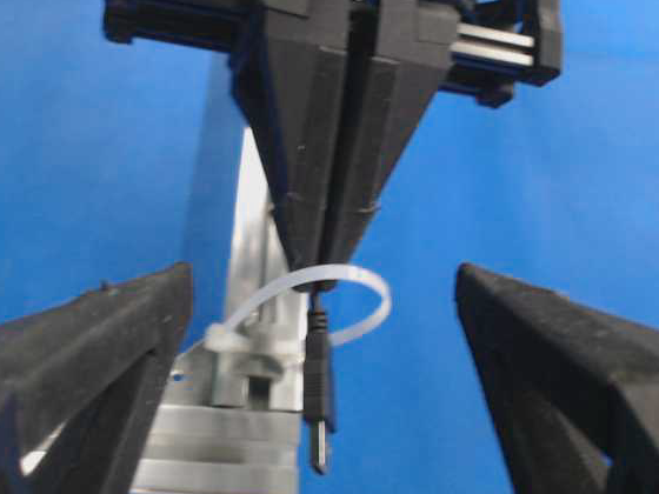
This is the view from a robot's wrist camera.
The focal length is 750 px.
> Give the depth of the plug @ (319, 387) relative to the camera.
Relative to the camera, the plug @ (319, 387) sits at a depth of 21.0 centimeters.
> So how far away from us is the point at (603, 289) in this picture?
Along the camera's viewing axis, the point at (603, 289) is 32.8 centimeters out.
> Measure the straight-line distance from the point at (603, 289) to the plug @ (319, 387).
In the real scene, the point at (603, 289) and the plug @ (319, 387) are separated by 17.1 centimeters, point to point.
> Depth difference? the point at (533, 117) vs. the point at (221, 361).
Taking the point at (221, 361) as the reference, the point at (533, 117) is farther away by 14.4 centimeters.
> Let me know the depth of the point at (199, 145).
The camera is separated from the point at (199, 145) by 34.5 centimeters.
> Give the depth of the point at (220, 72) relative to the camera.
The point at (220, 72) appears at a camera distance of 37.7 centimeters.
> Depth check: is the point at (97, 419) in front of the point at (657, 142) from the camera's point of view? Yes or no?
Yes
